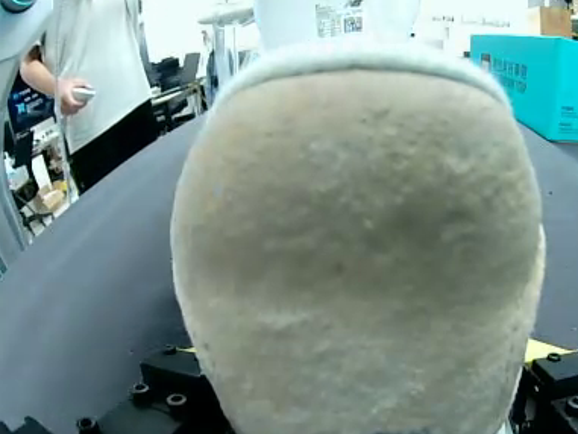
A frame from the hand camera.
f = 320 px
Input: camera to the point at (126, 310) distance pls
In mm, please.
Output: Approx. 182 millimetres
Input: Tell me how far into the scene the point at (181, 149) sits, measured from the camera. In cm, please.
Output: Approx. 49 centimetres
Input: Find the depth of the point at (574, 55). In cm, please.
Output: Approx. 23 centimetres
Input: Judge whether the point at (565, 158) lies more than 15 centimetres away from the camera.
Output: Yes
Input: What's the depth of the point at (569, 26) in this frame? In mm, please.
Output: Approx. 1475 millimetres
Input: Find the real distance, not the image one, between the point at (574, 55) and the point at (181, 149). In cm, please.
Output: Approx. 57 centimetres
